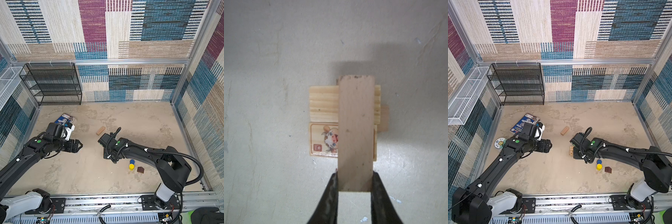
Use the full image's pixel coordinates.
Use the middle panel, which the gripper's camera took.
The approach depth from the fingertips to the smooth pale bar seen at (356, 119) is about 1 centimetre.
